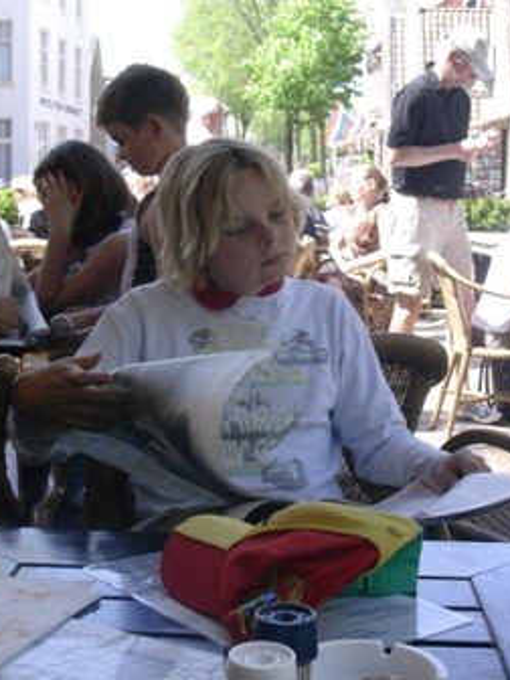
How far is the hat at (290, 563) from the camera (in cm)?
110.0
